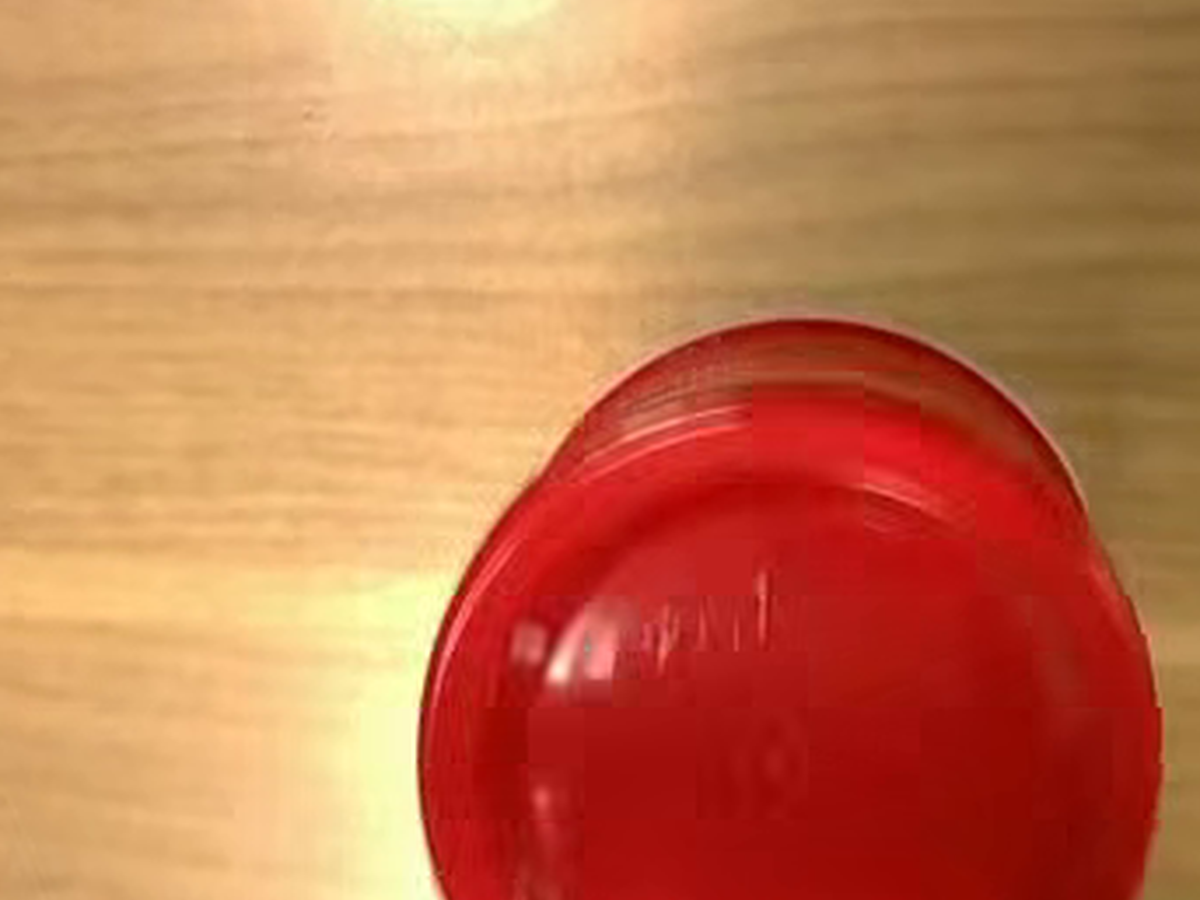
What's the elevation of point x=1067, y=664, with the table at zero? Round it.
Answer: 11 cm
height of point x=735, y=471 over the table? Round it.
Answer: 11 cm
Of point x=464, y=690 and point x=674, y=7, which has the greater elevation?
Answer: point x=464, y=690
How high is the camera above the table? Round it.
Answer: 22 cm
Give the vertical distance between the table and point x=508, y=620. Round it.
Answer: 11 cm
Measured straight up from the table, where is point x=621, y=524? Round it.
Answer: 11 cm
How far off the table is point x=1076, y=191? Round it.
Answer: 0 cm
